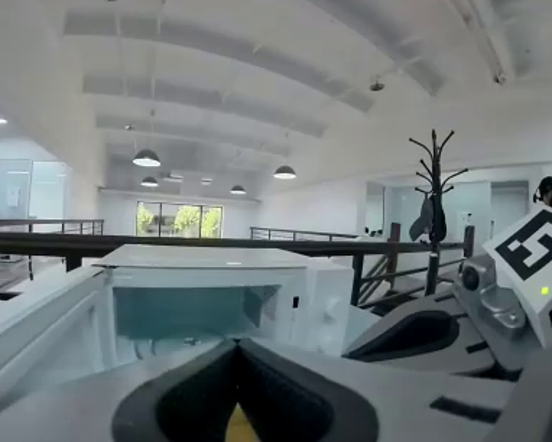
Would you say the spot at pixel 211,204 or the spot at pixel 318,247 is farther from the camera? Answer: the spot at pixel 211,204
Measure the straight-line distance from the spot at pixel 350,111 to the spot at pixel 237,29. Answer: 2.88 m
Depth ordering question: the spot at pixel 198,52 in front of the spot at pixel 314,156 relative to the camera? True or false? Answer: true
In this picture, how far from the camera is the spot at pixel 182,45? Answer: 2.46 m
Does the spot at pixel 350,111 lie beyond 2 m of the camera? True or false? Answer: true
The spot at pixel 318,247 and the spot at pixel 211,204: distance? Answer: 5.15 m
